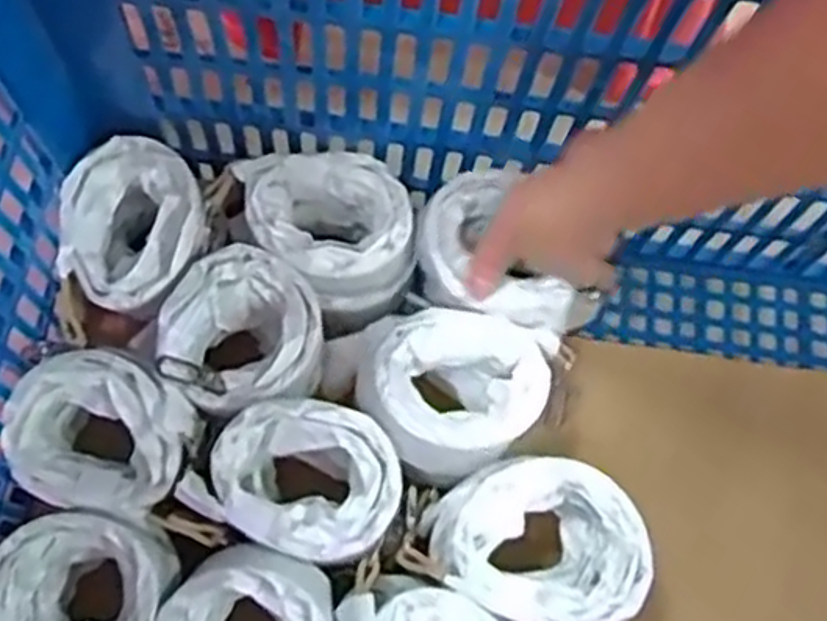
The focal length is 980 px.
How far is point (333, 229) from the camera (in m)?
0.591
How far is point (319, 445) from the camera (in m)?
0.545
